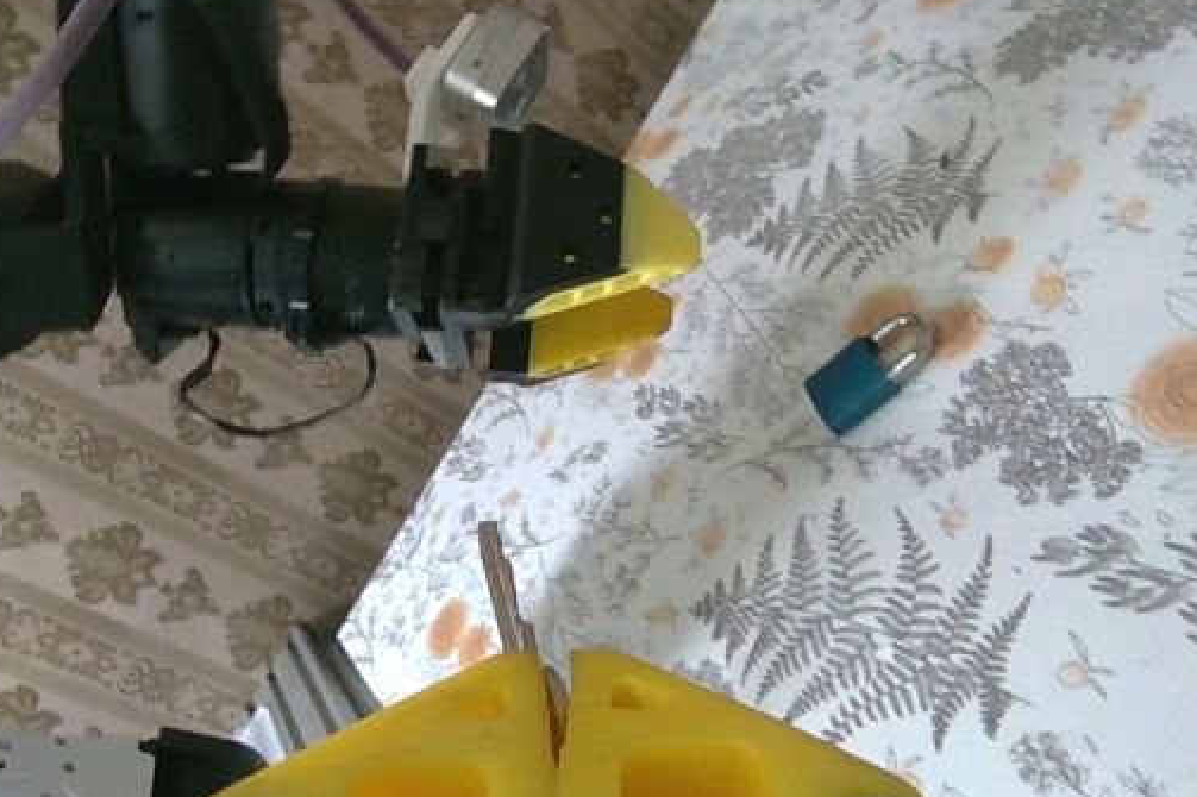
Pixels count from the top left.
Can the hand, opened 50 mm, get around the small blue padlock at [855, 384]? Answer yes or no. -> Yes
What depth would a depth sensor at the camera report for the small blue padlock at [855, 384] in millimeters? A rough figure will do. Digits only. -> 412
The small blue padlock at [855, 384] — how long is it in millimeters? A rough figure will do. Digits only. -> 61
